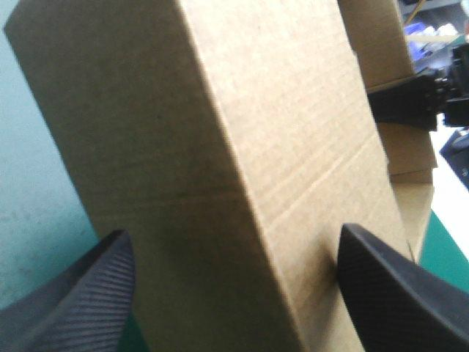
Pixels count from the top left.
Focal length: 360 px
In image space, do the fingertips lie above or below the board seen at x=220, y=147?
below
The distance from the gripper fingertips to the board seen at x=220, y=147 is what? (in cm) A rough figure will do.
about 4cm
